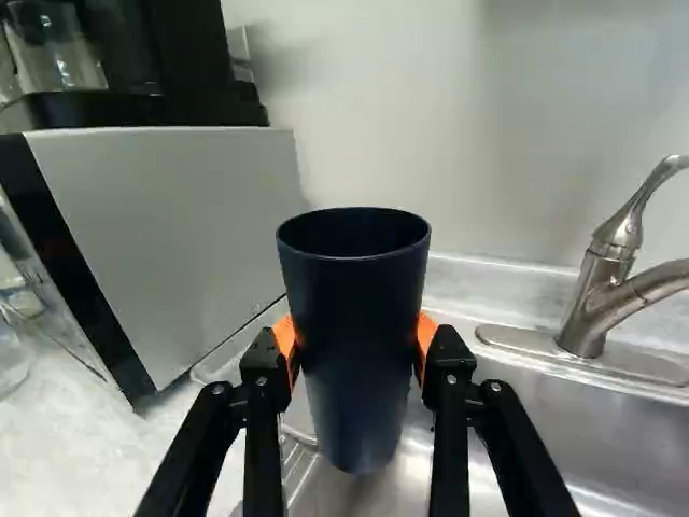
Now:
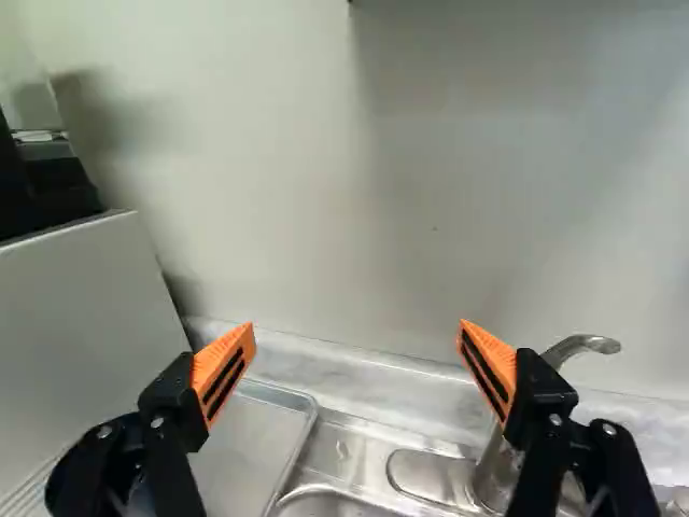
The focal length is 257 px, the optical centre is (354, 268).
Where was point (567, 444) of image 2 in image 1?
on the gripper
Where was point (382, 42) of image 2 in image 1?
out of view
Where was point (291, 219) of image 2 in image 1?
[404, 133]
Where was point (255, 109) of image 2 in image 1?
[389, 40]
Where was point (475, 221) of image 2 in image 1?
[569, 117]
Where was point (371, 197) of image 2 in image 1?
[479, 105]
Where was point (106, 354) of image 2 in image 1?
[269, 228]
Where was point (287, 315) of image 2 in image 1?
hidden
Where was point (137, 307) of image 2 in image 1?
[286, 200]
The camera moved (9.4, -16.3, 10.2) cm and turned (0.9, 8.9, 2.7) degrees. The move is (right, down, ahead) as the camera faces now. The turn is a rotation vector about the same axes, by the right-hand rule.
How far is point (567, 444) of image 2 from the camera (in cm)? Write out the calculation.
In image 1: it moves with the camera, so can't triangulate
Depth ≈ 9.3 cm
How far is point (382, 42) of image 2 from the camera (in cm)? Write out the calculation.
In image 1: out of view, so can't triangulate
Depth ≈ 24.6 cm
